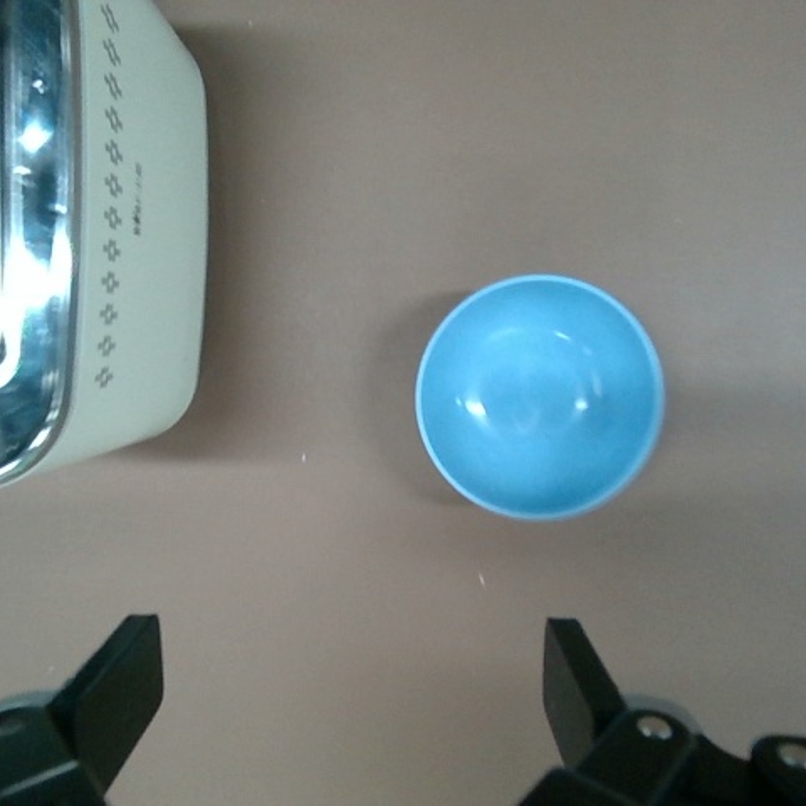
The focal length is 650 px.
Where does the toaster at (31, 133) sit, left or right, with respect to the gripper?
left
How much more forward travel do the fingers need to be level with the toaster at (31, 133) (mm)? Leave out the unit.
84
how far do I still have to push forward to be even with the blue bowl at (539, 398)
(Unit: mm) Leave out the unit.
240
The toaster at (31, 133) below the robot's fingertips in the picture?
no
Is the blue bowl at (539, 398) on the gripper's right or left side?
right
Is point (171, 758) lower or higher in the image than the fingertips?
lower
